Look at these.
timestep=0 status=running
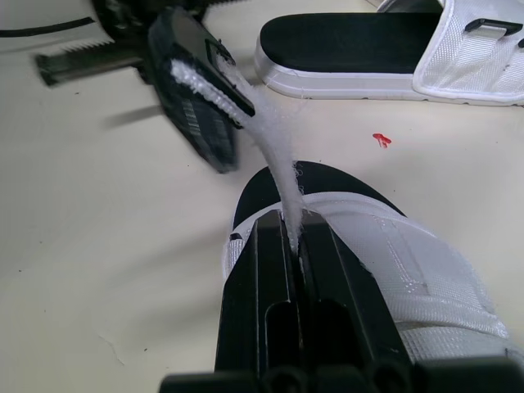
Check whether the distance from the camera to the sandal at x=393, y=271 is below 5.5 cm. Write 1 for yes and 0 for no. 0
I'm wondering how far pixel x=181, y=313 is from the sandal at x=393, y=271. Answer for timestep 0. Around 9.1 cm, point to point.
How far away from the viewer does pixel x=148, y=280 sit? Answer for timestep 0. I'd estimate 14.6 cm.
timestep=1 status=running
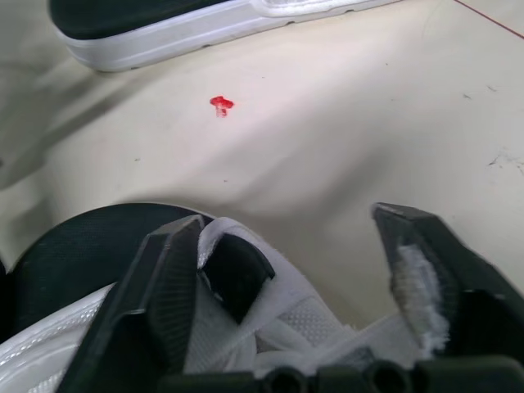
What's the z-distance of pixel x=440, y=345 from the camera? 6.6 cm from the camera.
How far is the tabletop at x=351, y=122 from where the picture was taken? Somewhere near 14.4 cm.
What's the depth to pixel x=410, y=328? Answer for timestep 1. About 7.6 cm.
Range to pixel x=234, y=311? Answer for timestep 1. 9.7 cm.
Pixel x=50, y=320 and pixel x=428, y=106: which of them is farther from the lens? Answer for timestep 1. Pixel x=428, y=106, it's more distant.
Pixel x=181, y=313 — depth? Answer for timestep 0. I'd say 13.9 cm.
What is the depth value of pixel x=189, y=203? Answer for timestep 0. Close to 17.0 cm.
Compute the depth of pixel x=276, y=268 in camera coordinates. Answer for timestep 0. Close to 7.0 cm.
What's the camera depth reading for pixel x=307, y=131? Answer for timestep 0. Approximately 20.8 cm.
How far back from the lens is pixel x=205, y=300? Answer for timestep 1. It's roughly 9.6 cm from the lens.
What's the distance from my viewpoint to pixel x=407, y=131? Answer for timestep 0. That's 21.9 cm.
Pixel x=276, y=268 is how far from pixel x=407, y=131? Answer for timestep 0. 18.7 cm or so.
